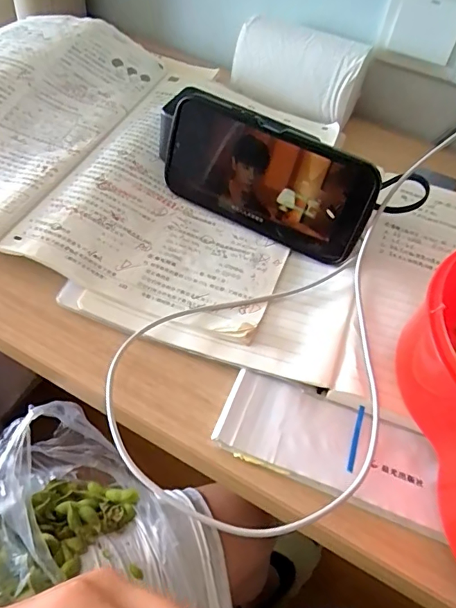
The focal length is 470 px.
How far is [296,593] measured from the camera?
856 mm

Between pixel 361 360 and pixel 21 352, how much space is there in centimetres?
22.5

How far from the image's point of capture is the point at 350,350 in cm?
30.8

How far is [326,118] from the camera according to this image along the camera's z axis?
48.6cm

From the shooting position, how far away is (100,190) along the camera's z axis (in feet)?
1.240

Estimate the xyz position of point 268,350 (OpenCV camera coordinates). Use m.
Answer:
(0.027, 0.031, 0.313)

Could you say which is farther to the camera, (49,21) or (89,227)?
(49,21)

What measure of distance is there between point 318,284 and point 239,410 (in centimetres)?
11.4

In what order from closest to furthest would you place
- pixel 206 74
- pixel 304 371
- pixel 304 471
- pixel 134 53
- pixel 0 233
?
pixel 304 471
pixel 304 371
pixel 0 233
pixel 134 53
pixel 206 74

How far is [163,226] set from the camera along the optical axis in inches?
14.89

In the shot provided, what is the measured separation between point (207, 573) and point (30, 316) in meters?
0.296

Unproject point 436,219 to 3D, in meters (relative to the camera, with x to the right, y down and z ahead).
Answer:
(0.182, -0.074, 0.407)

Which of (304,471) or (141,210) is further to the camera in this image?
(141,210)

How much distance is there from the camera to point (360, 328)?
323 millimetres

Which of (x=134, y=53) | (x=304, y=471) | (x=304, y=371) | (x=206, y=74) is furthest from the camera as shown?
(x=206, y=74)

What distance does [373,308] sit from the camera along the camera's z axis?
33.6 centimetres

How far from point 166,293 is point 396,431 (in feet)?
0.591

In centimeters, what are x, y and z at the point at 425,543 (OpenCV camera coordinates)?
(10.9, 13.2, 25.8)

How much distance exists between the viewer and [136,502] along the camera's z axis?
1.507 ft

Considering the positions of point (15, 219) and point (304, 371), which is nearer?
point (304, 371)

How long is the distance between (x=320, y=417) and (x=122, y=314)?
0.494 feet

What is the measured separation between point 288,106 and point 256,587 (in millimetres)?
594

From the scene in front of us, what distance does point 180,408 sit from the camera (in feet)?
0.971
